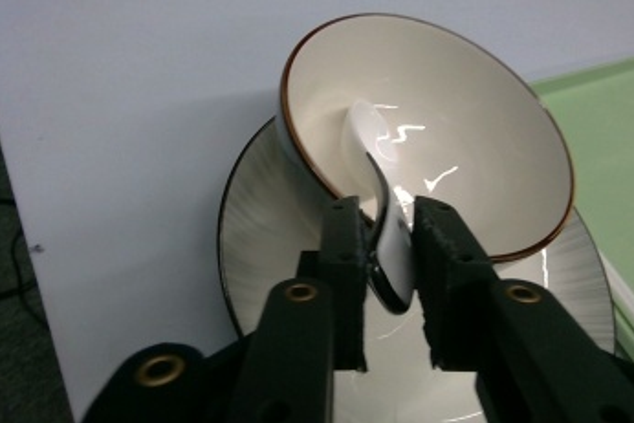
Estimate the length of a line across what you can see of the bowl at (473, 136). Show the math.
Actual span ≈ 11.5 cm
Opposite edges: (282, 80), (573, 180)
Span in the image = sqrt((573 - 282)^2 + (180 - 80)^2) = 308 px
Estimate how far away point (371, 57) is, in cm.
17.3
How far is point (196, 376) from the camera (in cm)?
5.4
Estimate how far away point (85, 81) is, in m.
0.192
